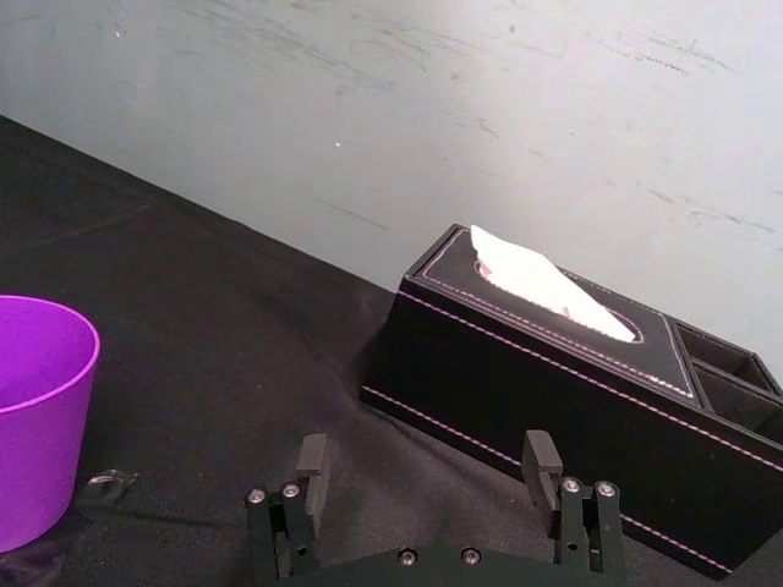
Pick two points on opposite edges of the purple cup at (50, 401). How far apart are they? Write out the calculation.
True span ≈ 8.9 cm
Edge pixels: (50, 302), (50, 526)
Span in the image = 526 - 302 = 224 px
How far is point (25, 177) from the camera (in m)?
0.421
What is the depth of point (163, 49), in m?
0.721
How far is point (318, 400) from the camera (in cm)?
30.2
